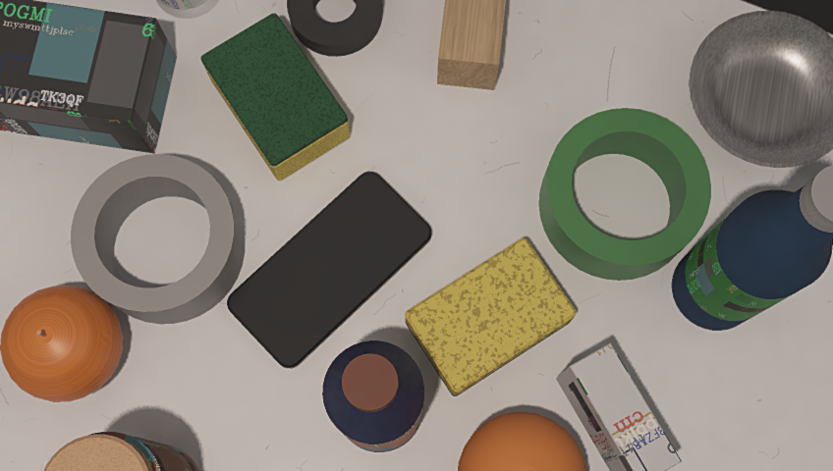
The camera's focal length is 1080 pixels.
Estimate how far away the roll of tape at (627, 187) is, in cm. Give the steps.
Physical span ≈ 11.7 cm
Edges: (560, 255), (684, 131)
Span in the image = sqrt((684 - 560)^2 + (255 - 131)^2) = 175 px
Distance = focal length * physical span / span in the image = 1080 * 11.7 / 175 = 72.2 cm
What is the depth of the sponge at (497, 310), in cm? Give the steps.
Physical span ≈ 9.8 cm
Edges: (427, 356), (551, 276)
Span in the image = sqrt((551 - 427)^2 + (356 - 276)^2) = 148 px
Distance = focal length * physical span / span in the image = 1080 * 9.8 / 148 = 71.5 cm
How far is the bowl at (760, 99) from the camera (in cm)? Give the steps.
Physical span ≈ 11.4 cm
Edges: (760, 11), (760, 165)
Span in the image = 165 - 11 = 154 px
Distance = focal length * physical span / span in the image = 1080 * 11.4 / 154 = 79.9 cm
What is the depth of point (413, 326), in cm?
70.8
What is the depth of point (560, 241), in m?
0.730
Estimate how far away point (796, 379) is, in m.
0.731
